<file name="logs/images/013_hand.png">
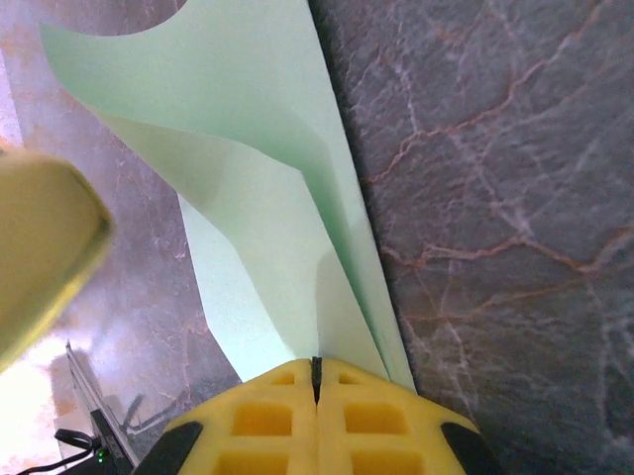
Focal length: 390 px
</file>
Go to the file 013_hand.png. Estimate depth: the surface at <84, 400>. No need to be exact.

545 millimeters.

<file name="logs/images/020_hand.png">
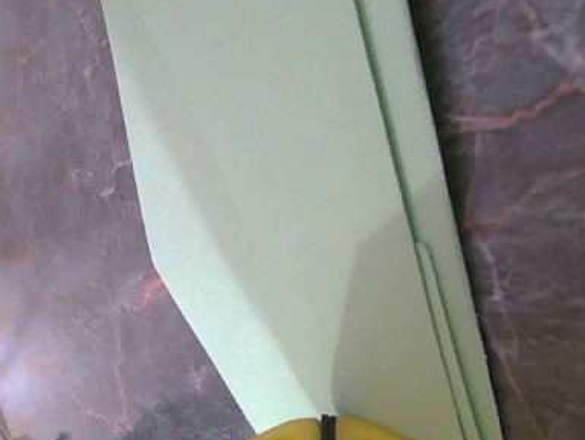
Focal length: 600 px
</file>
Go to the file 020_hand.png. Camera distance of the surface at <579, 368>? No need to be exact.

59 millimeters.

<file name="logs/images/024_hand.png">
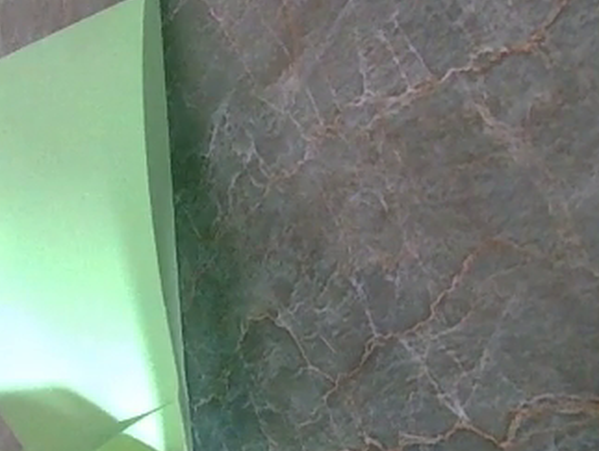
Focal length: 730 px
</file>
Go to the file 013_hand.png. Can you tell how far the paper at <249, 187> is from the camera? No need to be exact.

102 millimeters.

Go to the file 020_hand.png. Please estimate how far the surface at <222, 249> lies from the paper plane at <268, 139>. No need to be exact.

29 millimeters.

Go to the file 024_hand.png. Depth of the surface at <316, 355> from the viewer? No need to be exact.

152 millimeters.

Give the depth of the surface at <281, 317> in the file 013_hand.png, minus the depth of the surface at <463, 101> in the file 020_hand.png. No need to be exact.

39 millimeters.

